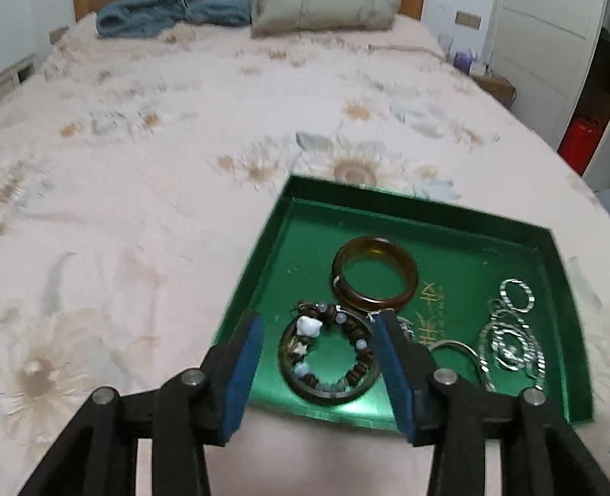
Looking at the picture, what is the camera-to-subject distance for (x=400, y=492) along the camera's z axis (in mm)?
149

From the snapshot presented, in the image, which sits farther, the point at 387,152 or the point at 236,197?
the point at 387,152

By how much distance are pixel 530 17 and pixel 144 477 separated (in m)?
1.927

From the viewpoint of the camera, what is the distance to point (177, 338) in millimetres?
218

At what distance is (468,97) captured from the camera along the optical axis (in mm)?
643

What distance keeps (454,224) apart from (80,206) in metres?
0.434

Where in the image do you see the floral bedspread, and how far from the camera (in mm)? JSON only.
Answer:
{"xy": [119, 176], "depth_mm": 350}

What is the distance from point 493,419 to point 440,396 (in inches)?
0.66

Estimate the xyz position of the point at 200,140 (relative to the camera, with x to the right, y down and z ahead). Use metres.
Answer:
(-0.150, -0.151, 0.409)

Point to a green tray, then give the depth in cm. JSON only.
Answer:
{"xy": [517, 242], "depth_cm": 29.3}

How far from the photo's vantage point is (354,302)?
23.9 centimetres

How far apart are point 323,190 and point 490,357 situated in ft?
0.740

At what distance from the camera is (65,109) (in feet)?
1.794

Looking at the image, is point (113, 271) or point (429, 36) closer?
point (113, 271)

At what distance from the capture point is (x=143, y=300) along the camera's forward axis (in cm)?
23.7

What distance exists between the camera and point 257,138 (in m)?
0.416

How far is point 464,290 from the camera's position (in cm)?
26.0

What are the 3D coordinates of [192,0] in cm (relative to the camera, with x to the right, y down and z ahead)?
(-47.5, -99.3, 91.0)
